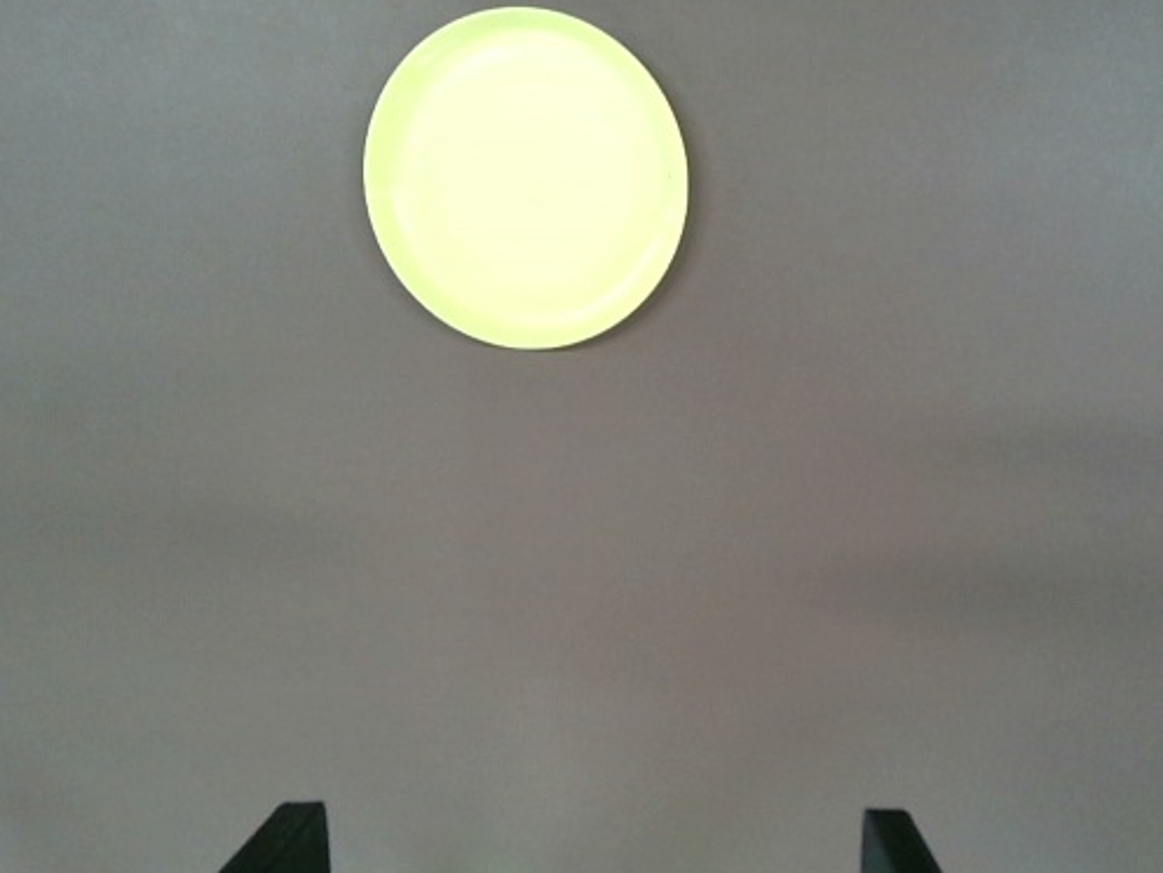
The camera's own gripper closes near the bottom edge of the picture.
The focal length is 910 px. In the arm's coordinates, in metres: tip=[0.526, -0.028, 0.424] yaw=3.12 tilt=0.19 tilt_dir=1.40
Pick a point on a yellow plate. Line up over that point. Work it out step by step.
Yellow plate: pixel (526, 177)
Spot straight below the gripper: (659, 393)
Error right in the image ≈ -0.075 m
Error up in the image ≈ 0.129 m
Image right, in the arm's axes = (cos(yaw), sin(yaw)) = (cos(3.12), sin(3.12)) = (-1.000, 0.022)
Image up, in the arm's axes = (-sin(yaw), cos(yaw)) = (-0.022, -1.000)
Move = error right × image right + error up × image up = -0.075 × (-1.000, 0.022) + 0.129 × (-0.022, -1.000) = (0.072, -0.131) m
New position = tip + move = (0.526, -0.028) + (0.072, -0.131) = (0.598, -0.159) m
Distance to move = √(0.072² + (-0.131)²) = 0.149 m
Lined up before the move (within 0.02 m)? 0.149 ≥ 0.02, so no
